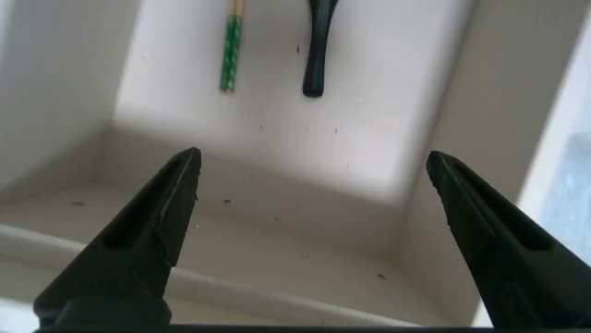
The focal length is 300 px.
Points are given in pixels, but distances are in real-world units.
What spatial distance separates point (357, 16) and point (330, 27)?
3.2 cm

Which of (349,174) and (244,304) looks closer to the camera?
(244,304)

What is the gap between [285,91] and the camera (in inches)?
12.36

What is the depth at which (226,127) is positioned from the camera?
0.316m

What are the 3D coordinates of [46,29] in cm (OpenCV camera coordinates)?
(-16.0, -9.0, 19.4)

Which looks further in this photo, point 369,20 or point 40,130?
point 369,20

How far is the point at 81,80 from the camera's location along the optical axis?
242mm

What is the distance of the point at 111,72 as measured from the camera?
0.277 meters

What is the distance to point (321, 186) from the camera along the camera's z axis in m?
0.330

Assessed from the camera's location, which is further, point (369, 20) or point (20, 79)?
point (369, 20)

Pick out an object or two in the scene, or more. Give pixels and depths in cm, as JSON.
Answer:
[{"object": "drawer", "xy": [369, 120], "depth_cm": 32.3}, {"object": "chopsticks", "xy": [231, 46], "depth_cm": 29.9}]

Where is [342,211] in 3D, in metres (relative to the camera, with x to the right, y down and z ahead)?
(0.054, 0.049, 0.336)

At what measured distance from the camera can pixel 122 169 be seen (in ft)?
1.025

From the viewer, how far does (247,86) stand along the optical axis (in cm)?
31.1

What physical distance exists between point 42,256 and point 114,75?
0.171 meters

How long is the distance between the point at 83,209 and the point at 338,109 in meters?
0.249

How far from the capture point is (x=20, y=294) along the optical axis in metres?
0.160

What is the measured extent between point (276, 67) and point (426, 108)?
0.541 feet
